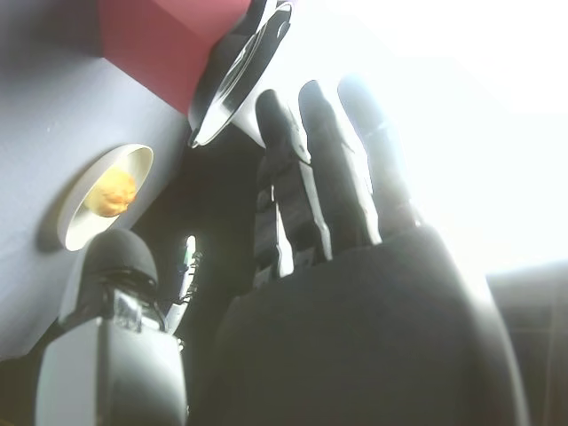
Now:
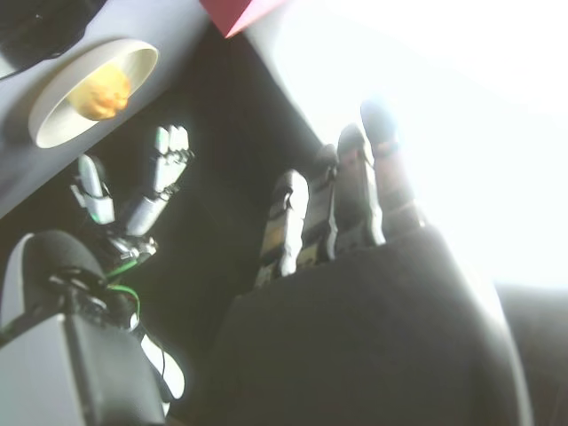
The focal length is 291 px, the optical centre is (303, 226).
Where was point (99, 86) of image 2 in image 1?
[109, 187]
